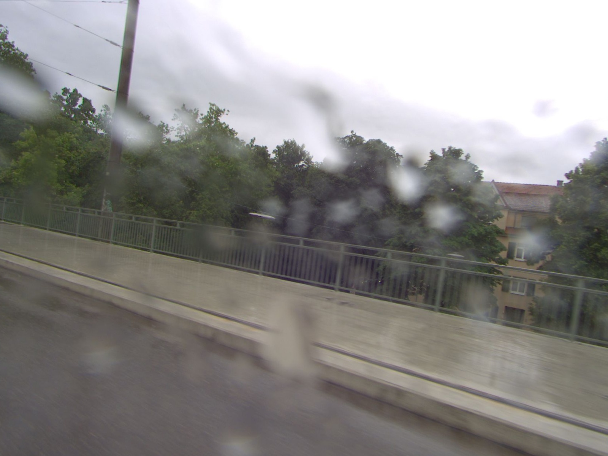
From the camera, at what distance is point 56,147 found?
2722 cm

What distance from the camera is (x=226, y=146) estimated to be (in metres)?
37.3

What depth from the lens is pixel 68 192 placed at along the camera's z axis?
80.7 feet

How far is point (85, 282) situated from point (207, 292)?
221 centimetres

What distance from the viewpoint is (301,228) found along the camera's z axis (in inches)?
1573

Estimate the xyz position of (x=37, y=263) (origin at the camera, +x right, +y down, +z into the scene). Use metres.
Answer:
(-5.93, 0.76, 8.44)

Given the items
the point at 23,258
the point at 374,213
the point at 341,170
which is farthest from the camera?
the point at 341,170

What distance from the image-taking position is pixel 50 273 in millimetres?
7529

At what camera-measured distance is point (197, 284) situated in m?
8.04

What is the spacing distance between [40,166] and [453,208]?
26630 millimetres

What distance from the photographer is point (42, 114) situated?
28.2m

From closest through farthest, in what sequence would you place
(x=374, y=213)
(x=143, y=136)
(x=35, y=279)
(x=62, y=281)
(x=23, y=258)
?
(x=62, y=281)
(x=35, y=279)
(x=23, y=258)
(x=143, y=136)
(x=374, y=213)

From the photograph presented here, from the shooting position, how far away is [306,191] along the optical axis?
40785mm

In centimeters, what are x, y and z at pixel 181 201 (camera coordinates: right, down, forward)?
(-918, -192, 2841)

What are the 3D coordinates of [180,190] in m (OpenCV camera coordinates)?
(-9.32, -2.69, 28.53)

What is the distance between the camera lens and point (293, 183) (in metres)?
45.4

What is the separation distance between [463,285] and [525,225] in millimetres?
16419

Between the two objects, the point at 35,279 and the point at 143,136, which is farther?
the point at 143,136

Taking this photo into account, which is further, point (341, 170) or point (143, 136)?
point (341, 170)

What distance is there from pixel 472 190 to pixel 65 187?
27.9m

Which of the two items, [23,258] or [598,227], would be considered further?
[598,227]

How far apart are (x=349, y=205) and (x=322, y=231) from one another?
3.87 meters

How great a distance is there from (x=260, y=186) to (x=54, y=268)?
2441cm
